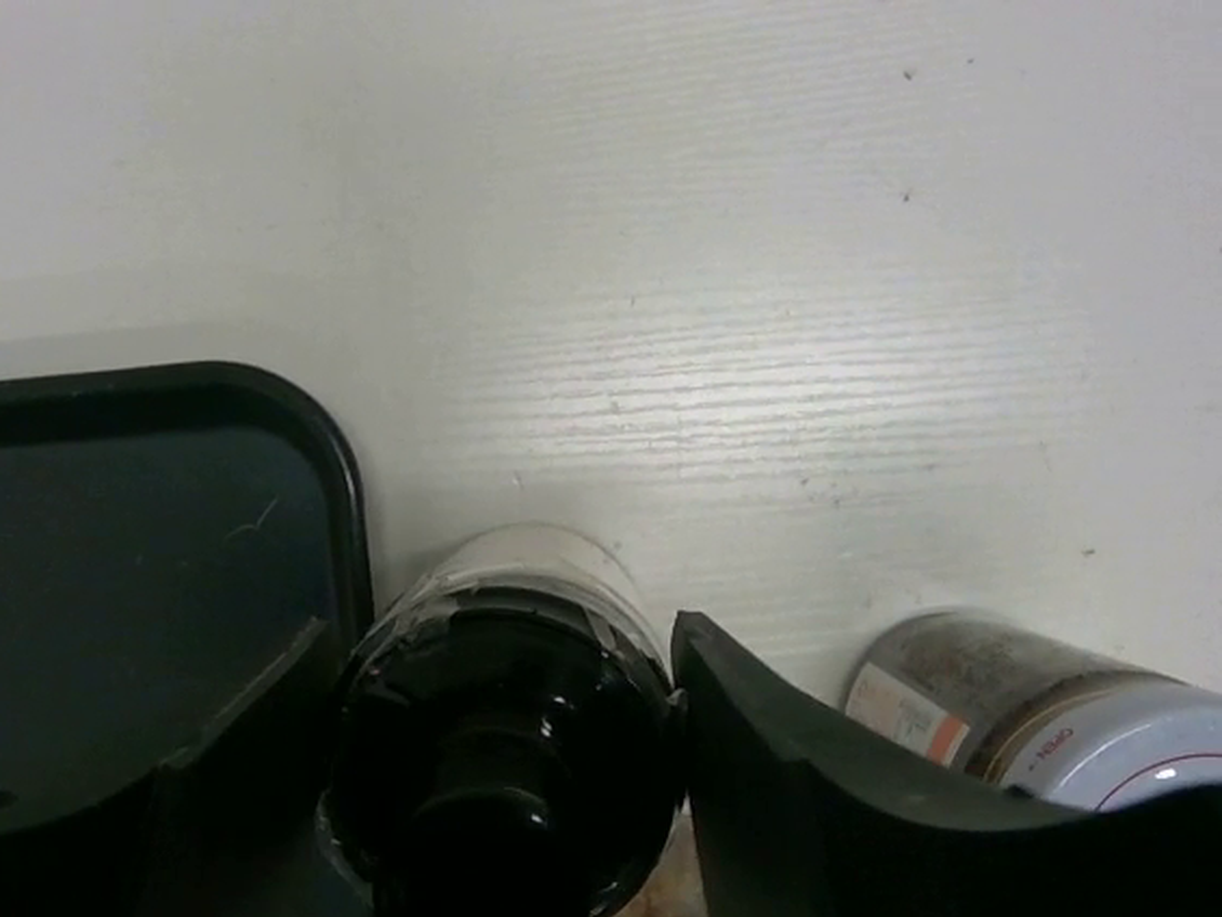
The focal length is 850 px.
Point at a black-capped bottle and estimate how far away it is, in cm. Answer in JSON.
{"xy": [502, 799], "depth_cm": 9.0}
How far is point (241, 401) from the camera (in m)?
0.22
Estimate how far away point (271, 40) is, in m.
0.23
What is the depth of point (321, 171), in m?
0.23
